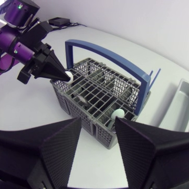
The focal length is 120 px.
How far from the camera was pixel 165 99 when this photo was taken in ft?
1.314

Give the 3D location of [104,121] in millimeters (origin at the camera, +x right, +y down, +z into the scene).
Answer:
(19, 53, 231)

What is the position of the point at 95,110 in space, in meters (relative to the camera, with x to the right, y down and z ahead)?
(0.003, 0.033, 0.244)

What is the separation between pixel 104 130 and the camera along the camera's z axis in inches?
9.18

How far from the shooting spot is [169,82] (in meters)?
0.461

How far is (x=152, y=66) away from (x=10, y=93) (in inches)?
26.62

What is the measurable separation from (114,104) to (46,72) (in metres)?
0.163

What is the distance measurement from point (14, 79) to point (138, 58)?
639 mm

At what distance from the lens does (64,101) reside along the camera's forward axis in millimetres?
308

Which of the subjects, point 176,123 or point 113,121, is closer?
point 113,121

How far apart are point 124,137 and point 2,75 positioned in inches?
27.12

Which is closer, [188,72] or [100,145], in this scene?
[100,145]

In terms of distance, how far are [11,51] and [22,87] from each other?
29.6 cm

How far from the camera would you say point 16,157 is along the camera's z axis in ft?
0.125

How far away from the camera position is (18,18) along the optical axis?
0.569 ft

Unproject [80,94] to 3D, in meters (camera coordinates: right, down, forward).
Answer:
(-0.031, 0.001, 0.262)

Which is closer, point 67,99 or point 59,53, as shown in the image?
point 67,99

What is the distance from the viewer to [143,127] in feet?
0.235

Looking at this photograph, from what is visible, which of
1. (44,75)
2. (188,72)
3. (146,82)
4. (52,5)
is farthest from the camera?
(52,5)

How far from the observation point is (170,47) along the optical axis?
54.4 cm

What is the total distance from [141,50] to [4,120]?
0.774m

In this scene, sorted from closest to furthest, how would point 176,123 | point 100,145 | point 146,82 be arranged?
point 146,82 → point 100,145 → point 176,123

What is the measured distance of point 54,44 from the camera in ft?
2.261
